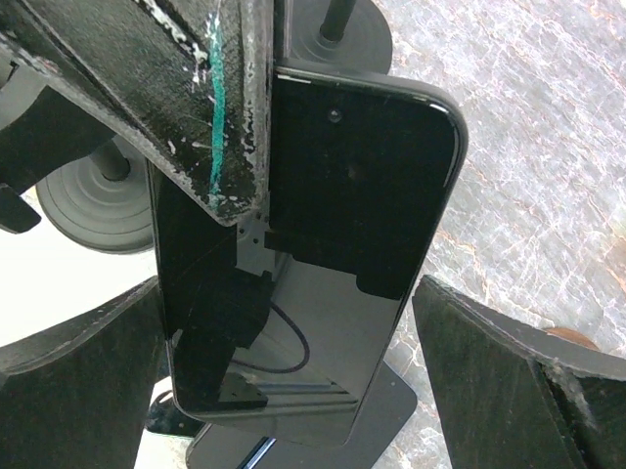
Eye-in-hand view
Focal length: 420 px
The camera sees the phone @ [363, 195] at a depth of 10.0cm.
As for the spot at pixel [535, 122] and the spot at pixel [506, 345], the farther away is the spot at pixel [535, 122].
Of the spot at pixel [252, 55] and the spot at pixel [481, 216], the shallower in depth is the spot at pixel [252, 55].
